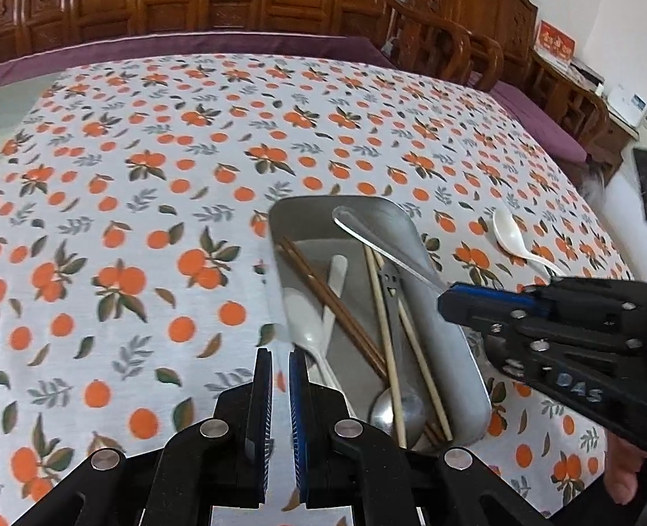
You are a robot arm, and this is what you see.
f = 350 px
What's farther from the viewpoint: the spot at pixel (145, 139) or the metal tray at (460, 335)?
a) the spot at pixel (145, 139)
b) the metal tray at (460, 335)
a
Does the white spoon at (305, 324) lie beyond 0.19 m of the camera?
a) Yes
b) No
a
